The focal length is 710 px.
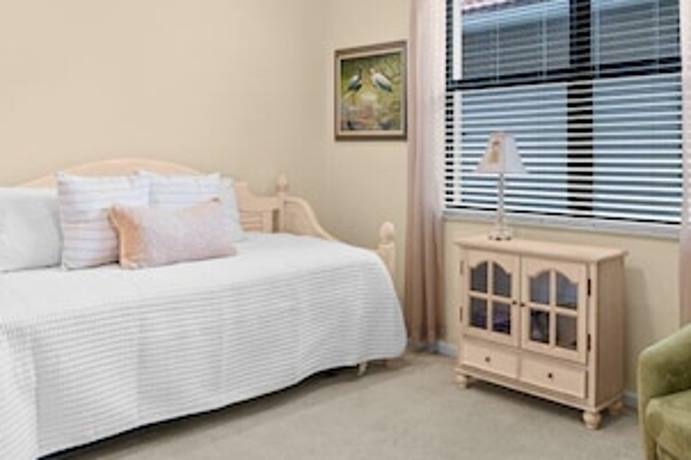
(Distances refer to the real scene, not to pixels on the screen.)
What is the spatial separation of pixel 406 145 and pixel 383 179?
29 cm

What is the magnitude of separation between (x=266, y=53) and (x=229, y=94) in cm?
38

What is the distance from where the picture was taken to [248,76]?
4404 millimetres

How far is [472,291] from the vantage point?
352 cm

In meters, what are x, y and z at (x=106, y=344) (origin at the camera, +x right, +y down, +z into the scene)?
(-0.87, 0.41, 2.77)

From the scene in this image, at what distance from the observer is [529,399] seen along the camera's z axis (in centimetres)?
339

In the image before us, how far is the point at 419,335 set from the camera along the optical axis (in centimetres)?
420

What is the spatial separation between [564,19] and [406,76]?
41.3 inches

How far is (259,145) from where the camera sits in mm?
4493

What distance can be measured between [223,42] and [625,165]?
245 centimetres

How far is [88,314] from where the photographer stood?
272 cm

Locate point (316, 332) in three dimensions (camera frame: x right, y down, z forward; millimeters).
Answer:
(-124, 482, 3487)

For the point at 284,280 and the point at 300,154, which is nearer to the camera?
the point at 284,280

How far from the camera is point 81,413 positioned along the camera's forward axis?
9.00 feet

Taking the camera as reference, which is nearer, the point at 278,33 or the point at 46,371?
the point at 46,371

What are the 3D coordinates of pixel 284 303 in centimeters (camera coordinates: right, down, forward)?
(-27, 32, 334)

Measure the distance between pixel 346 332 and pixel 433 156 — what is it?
1139 millimetres

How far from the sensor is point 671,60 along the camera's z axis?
9.84ft

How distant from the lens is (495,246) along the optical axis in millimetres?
3364

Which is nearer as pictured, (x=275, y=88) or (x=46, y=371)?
(x=46, y=371)

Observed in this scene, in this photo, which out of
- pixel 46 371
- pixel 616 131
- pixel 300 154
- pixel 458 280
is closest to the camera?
pixel 46 371

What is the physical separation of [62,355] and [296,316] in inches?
41.6

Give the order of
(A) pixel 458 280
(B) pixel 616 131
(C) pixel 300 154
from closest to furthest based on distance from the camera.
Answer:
1. (B) pixel 616 131
2. (A) pixel 458 280
3. (C) pixel 300 154
